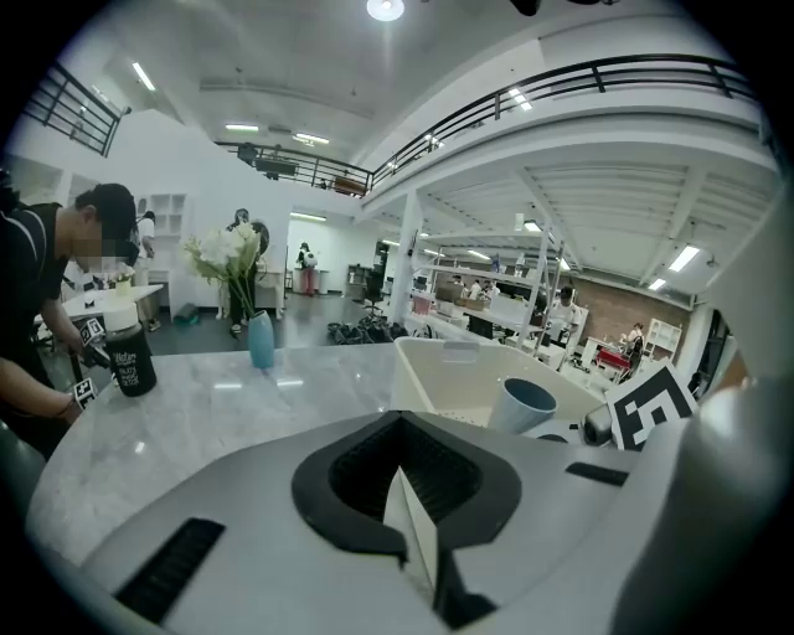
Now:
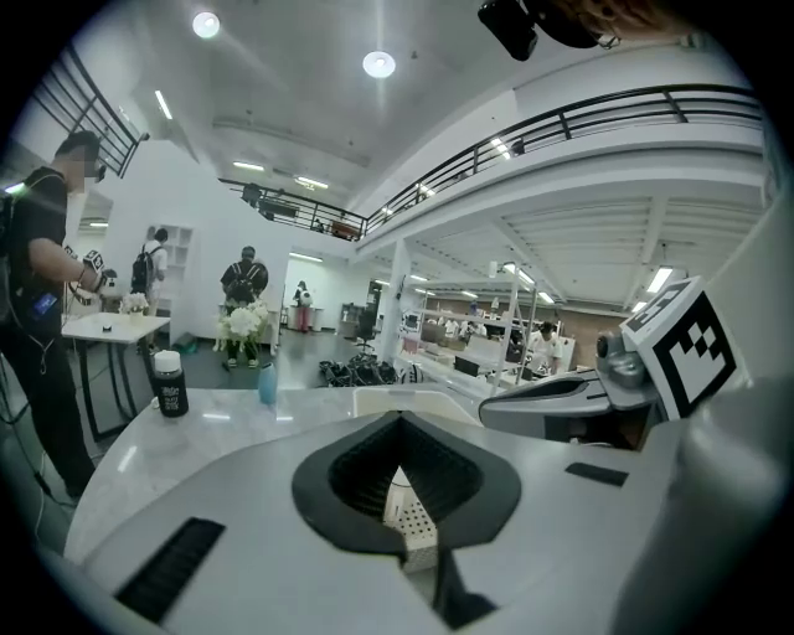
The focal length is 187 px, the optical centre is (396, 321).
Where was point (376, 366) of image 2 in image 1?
[387, 327]
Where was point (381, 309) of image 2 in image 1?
[389, 271]
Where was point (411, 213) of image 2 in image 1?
[422, 163]
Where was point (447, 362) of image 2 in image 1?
[460, 324]
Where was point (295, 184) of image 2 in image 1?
[294, 141]
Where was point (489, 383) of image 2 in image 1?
[510, 346]
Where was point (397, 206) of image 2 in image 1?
[406, 158]
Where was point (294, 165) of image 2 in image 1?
[292, 122]
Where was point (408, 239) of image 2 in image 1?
[420, 191]
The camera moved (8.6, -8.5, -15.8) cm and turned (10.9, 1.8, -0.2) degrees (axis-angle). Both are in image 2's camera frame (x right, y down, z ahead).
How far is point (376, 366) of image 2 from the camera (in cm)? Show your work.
In image 1: (387, 327)
Lens distortion: small
Corrected for the turn = (387, 327) rotated by (-10.9, -1.8, 0.2) degrees = (381, 363)
Parallax in x = 381 - 376 = 5 px, too small to triangulate
Depth by eye: about 282.7 cm
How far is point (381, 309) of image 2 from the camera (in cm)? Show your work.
In image 1: (389, 271)
Lens distortion: small
Corrected for the turn = (389, 271) rotated by (-10.9, -1.8, 0.2) degrees = (384, 308)
Parallax in x = 384 - 381 = 3 px, too small to triangulate
Depth by eye: about 576.2 cm
